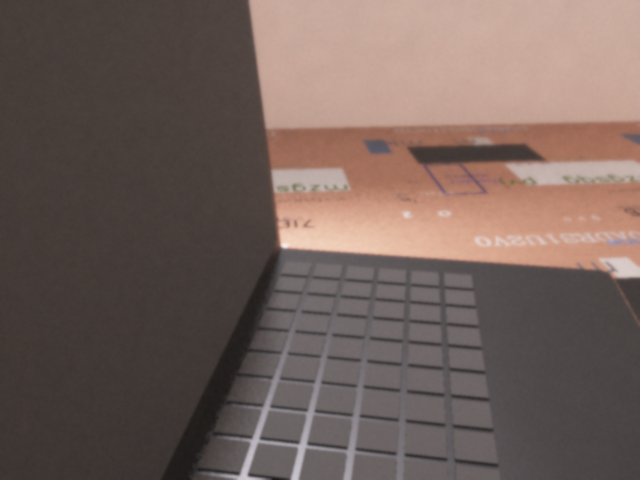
Input: Not the pixel distance, the real one: how far is the spot at pixel (186,448) from the spot at pixel (454,409) (inches)? Answer in JSON.
Output: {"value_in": 4.4}
Input: Which sits closer to the camera, the spot at pixel (289,238) or the spot at pixel (607,424), in this frame? Answer in JSON.
Output: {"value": "spot at pixel (607,424)"}
Input: the depth at the spot at pixel (193,475) (inches)? Answer in JSON.
Output: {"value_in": 9.1}
Input: Estimate the distance that separates the spot at pixel (543,279) and the spot at pixel (289,238). Give it in inches. Answer in JSON.
Output: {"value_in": 6.8}
Input: The spot at pixel (543,279) — depth (inches)? Answer in JSON.
Output: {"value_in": 14.4}
Input: Judging from the image, how far is the spot at pixel (220,470) from the spot at pixel (193,475) (inches)? Answer in JSON.
Output: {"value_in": 0.4}
Input: How far from the camera would you say the spot at pixel (220,470) is (inches)? Answer in JSON.
Output: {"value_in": 9.2}
Input: From this vantage point, how far off is the spot at pixel (186,448) (inches)? Answer in JSON.
Output: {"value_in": 9.6}
